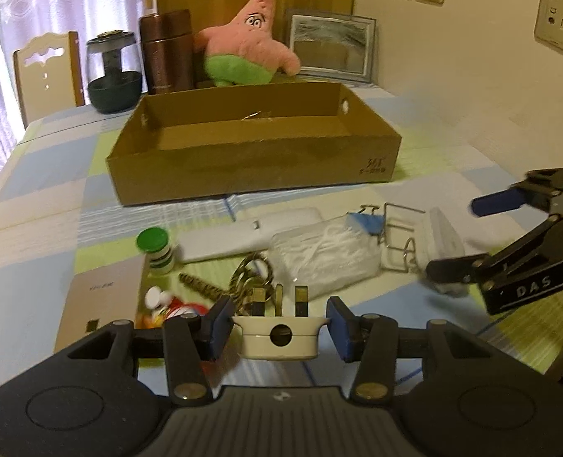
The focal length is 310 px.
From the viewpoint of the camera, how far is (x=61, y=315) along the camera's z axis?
214mm

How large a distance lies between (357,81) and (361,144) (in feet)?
1.436

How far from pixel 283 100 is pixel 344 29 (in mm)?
326

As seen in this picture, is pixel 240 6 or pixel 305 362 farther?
pixel 240 6

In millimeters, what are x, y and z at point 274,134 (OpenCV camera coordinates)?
(-11, -143, 458)

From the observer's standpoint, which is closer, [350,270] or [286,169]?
[350,270]

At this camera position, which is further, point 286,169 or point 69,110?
point 69,110

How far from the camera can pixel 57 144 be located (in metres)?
0.439

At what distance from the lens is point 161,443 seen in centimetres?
4.3

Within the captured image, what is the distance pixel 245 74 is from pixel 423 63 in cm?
37.8

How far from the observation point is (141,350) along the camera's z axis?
0.088 m

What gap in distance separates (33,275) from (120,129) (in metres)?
0.329

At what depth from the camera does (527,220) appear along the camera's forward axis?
336mm

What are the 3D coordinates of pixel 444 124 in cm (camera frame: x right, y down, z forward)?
(33.2, -21.3, 54.4)

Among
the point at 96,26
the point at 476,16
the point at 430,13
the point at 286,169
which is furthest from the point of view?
the point at 96,26

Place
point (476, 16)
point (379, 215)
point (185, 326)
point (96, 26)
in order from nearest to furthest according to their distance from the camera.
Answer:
point (185, 326), point (379, 215), point (476, 16), point (96, 26)

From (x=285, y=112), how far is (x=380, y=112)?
199 millimetres

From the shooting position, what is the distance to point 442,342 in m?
0.078

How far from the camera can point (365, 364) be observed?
7.2 centimetres

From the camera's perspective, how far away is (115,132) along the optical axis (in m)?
0.470

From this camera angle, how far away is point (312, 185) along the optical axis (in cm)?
35.8

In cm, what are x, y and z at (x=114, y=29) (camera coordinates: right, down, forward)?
(-77.6, -92.7, 106.1)

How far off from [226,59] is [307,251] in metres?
0.484
